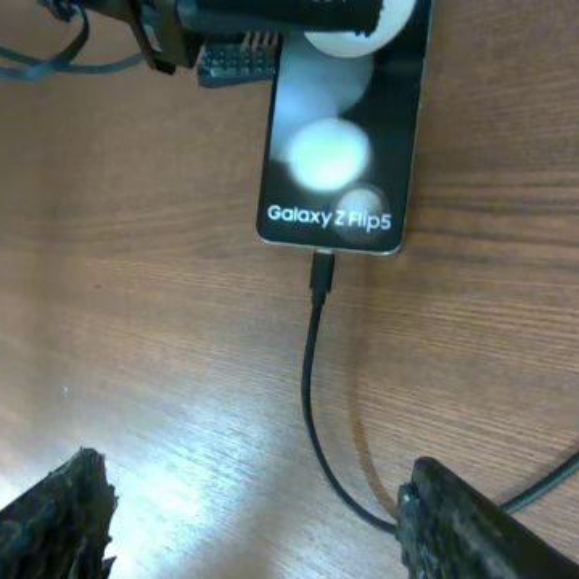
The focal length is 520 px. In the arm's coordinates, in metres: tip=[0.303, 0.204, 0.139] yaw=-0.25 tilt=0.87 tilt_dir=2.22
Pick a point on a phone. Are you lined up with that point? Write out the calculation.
Phone: pixel (346, 98)
Spot straight below the gripper: (522, 399)
Offset right in the image ≈ -0.069 m
Offset up in the image ≈ 0.135 m
Image right, in the arm's axes = (cos(yaw), sin(yaw)) = (cos(-0.25), sin(-0.25)) = (0.969, -0.247)
Image up, in the arm's axes = (-sin(yaw), cos(yaw)) = (0.247, 0.969)
Move = offset right · image right + offset up · image up = -0.069 · (0.969, -0.247) + 0.135 · (0.247, 0.969) = (-0.034, 0.148) m
New position = tip + move = (0.303, 0.204) + (-0.034, 0.148) = (0.269, 0.352) m
Distance to move = √((-0.034)² + 0.148²) = 0.152 m
Lined up (within 0.02 m)? 0.152 ≥ 0.02, so no
